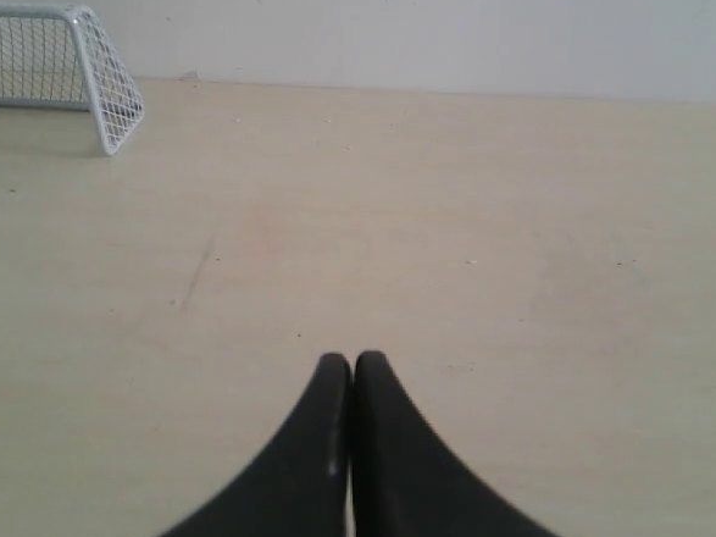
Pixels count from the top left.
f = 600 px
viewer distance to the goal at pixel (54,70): 66.5cm
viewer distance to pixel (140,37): 64.9cm
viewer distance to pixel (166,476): 29.9cm
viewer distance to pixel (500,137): 58.8cm
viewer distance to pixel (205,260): 42.8cm
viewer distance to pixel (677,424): 33.0cm
